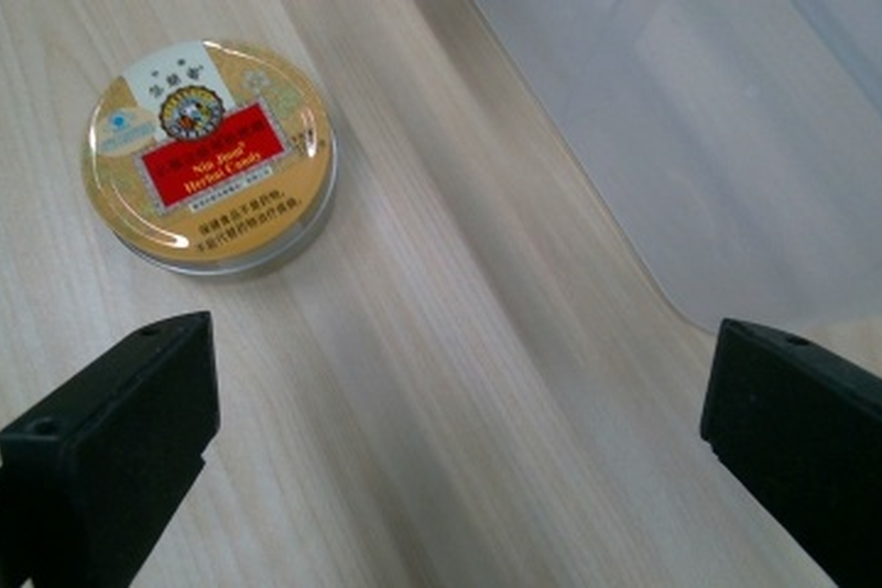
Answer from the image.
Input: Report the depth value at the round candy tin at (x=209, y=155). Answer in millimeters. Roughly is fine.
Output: 150 mm
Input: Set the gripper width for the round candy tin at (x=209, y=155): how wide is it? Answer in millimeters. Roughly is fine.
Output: 70 mm
